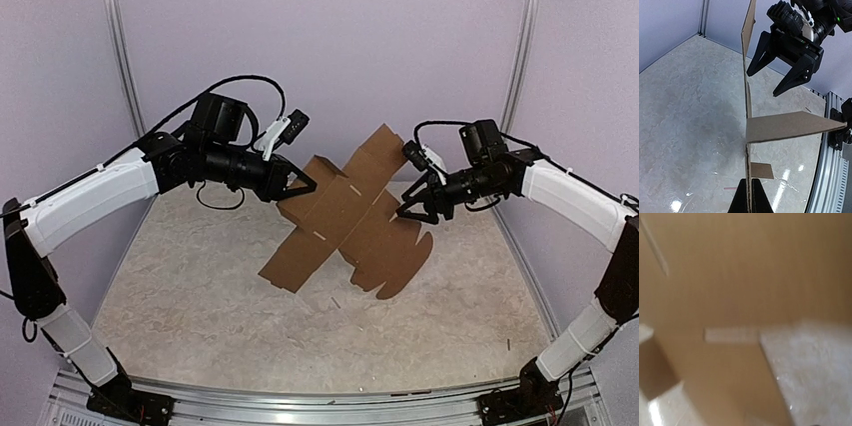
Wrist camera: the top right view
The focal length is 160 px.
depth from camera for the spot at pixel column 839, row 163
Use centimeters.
47.3 cm.

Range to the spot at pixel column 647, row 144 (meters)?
0.364 m.

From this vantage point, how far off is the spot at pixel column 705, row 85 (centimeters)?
53.4 cm.

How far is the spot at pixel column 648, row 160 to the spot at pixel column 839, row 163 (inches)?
24.2 in.

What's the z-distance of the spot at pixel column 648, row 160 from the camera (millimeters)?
342 mm.

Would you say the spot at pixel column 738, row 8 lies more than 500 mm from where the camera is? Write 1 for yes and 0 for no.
1

